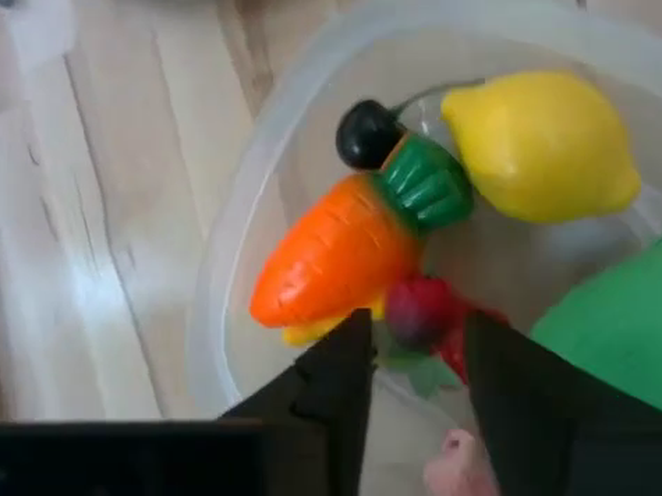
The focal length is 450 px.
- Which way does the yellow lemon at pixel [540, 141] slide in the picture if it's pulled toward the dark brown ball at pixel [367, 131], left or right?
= left
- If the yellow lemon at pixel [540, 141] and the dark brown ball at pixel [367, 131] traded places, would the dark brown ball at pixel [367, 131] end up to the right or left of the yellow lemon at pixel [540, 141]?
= right
